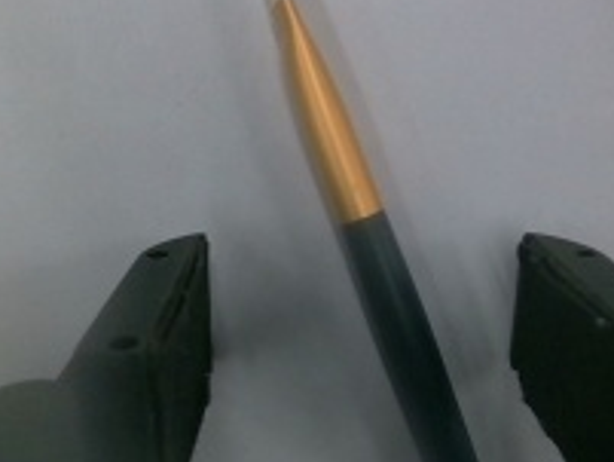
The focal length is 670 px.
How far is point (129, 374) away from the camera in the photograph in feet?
0.21

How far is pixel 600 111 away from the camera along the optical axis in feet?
0.37

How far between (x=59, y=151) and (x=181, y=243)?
0.03m

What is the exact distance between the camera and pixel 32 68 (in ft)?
0.37

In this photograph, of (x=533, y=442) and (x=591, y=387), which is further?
(x=533, y=442)

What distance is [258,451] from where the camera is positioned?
0.383ft

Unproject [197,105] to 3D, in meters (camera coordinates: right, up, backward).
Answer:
(-0.019, 0.021, -0.113)

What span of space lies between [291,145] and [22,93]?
4.6 centimetres

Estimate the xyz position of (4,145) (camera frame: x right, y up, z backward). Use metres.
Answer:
(-0.052, 0.015, -0.113)

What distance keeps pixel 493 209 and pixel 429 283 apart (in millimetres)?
17

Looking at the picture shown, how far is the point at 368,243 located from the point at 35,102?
6.1 cm

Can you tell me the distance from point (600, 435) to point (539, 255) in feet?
0.09

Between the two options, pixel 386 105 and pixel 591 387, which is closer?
pixel 591 387

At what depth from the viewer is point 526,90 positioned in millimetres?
113

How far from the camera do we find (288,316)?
11.5cm

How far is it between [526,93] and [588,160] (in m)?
0.02

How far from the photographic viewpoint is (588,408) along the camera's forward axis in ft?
0.26

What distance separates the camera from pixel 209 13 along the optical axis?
11.2cm

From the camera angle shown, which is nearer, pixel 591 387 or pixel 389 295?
pixel 591 387

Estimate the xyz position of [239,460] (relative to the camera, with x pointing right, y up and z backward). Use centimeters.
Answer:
(-1.2, -4.1, -11.7)

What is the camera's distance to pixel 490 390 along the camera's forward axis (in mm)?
116
